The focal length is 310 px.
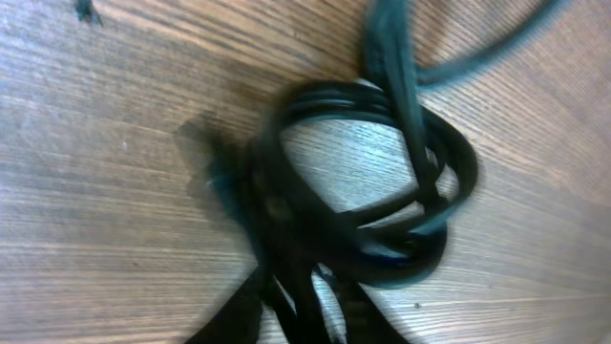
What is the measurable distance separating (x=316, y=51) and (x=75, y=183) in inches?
3.82

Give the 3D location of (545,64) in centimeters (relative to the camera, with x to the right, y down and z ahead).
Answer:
(14.2, -6.4, 18.2)

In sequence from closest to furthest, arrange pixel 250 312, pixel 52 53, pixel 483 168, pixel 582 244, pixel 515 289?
pixel 250 312, pixel 52 53, pixel 483 168, pixel 515 289, pixel 582 244

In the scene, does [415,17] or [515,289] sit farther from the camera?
[515,289]

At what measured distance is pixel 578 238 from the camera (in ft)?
1.03

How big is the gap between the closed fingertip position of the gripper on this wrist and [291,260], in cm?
1.8

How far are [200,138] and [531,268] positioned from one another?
0.33 meters

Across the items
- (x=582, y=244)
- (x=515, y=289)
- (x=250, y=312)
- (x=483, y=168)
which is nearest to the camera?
(x=250, y=312)

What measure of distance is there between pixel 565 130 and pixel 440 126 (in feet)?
0.46

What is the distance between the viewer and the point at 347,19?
0.12 metres

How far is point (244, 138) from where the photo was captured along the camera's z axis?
0.12m

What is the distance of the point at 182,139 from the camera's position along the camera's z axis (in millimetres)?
112

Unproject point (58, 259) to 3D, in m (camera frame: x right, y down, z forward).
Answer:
(-0.089, 0.031, 0.110)

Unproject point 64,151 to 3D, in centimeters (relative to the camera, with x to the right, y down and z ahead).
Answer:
(-7.7, -0.7, 9.7)

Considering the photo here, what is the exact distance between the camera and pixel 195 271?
136mm

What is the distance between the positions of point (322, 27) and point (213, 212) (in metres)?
0.09

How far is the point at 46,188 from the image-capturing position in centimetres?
9.9

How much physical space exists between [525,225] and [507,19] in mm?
174

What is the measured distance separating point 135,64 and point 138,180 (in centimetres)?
4.0

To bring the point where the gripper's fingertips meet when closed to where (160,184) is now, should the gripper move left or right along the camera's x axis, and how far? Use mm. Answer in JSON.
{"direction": "left", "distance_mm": 53}

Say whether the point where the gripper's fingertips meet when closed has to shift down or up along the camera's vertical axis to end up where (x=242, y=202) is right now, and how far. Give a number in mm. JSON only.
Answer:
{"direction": "up", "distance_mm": 22}

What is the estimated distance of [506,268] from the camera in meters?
0.27

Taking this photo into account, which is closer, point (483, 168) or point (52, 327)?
point (52, 327)

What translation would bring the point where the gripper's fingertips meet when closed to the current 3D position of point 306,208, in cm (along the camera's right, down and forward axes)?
(0.1, -2.0, 2.7)

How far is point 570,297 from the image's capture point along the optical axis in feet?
1.26

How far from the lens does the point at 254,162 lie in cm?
12.2

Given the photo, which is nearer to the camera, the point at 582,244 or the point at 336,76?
the point at 336,76
